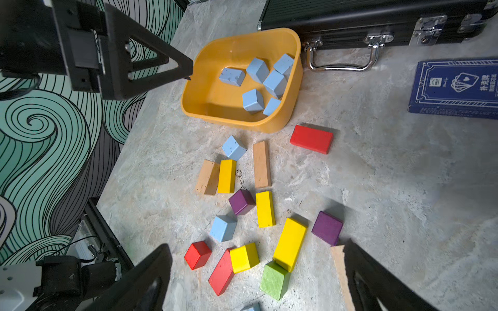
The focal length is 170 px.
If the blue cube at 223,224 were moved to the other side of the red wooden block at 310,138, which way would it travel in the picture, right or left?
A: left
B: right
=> B
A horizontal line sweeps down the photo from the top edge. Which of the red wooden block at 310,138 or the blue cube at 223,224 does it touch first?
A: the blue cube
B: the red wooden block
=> B
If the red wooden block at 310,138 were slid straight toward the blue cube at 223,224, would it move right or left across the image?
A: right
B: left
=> B
